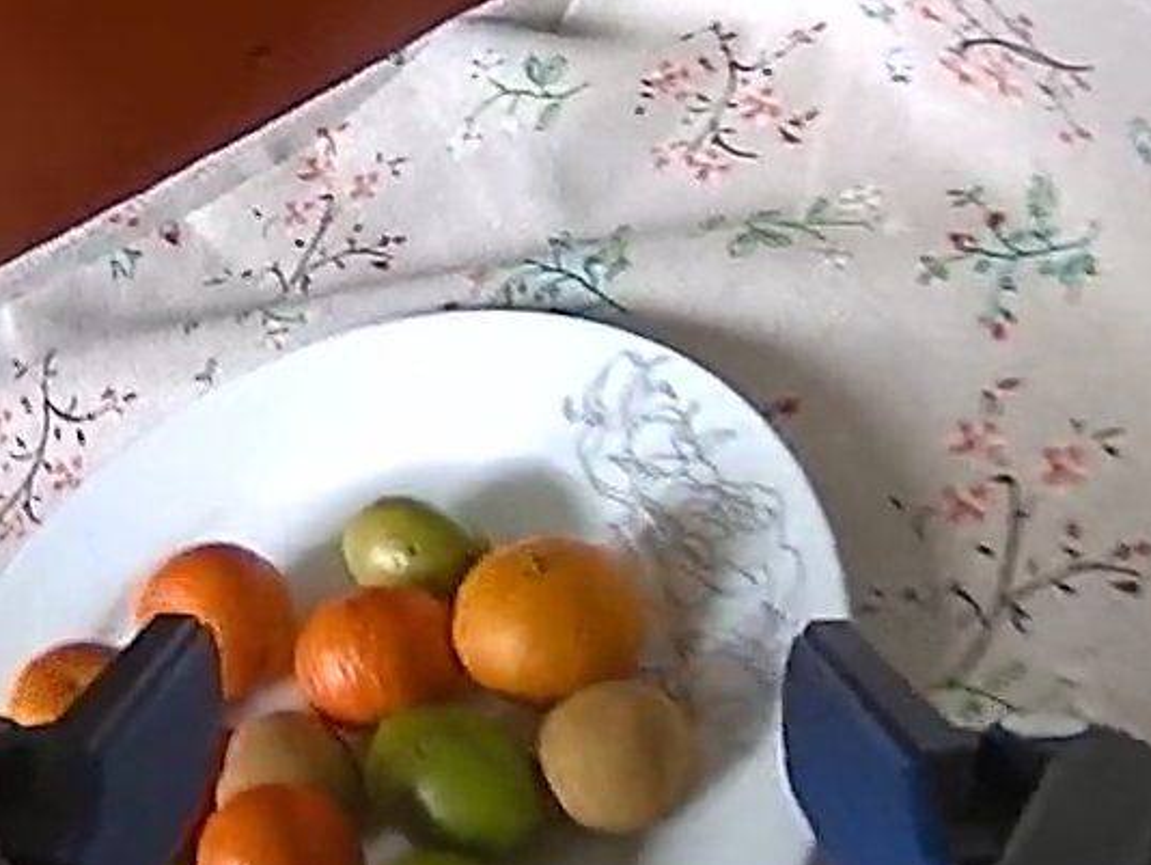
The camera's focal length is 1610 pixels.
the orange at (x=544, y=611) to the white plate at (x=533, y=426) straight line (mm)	68
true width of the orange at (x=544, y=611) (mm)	35
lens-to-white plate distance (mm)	348
